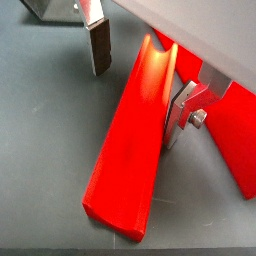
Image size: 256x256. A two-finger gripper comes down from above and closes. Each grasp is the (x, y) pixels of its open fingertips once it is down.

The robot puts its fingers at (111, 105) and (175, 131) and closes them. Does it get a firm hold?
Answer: Yes

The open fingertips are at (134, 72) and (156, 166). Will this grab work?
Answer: No

